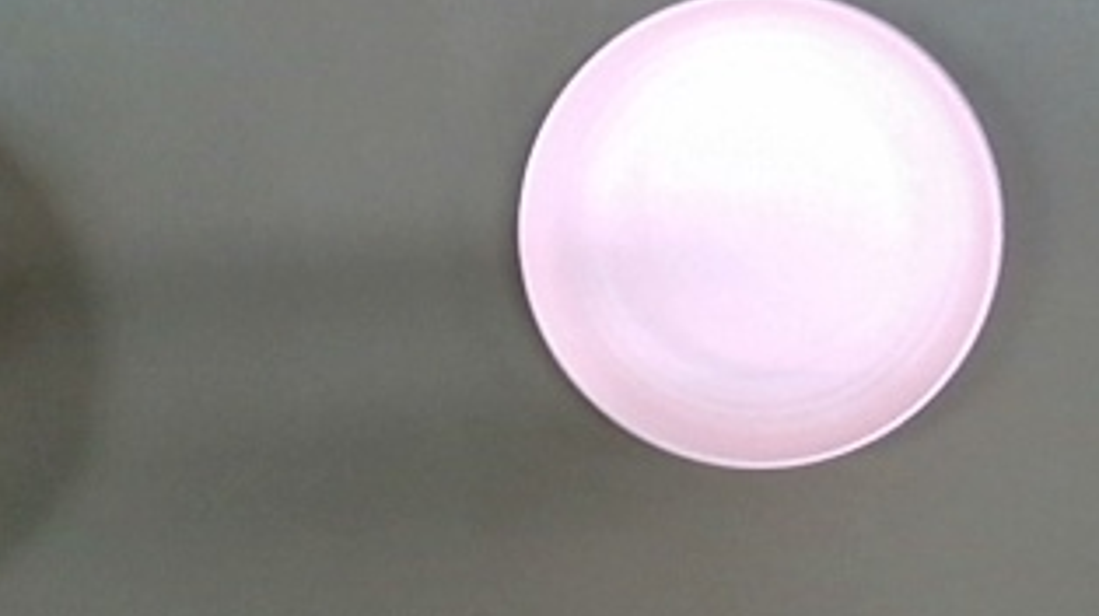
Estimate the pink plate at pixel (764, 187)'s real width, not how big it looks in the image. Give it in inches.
8 inches
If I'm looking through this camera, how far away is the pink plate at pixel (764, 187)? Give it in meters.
0.57 meters
